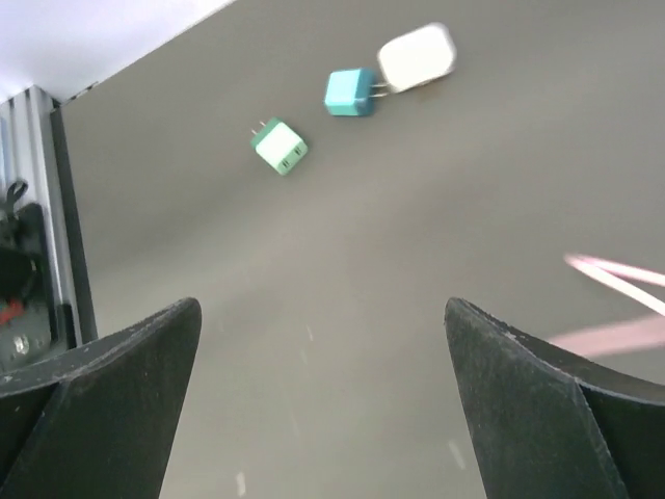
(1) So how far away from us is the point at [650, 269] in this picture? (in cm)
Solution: It's 31.6 centimeters away.
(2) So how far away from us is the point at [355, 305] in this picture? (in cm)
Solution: It's 37.3 centimeters away.
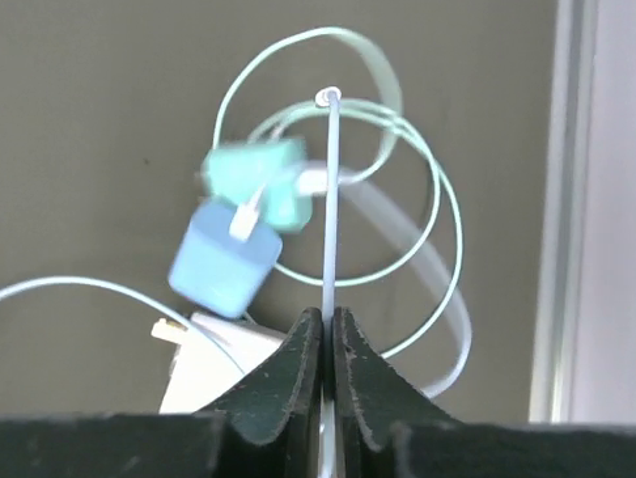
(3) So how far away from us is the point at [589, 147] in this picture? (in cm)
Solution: It's 34.0 centimeters away.
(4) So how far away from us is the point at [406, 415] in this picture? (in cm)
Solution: It's 7.4 centimeters away.
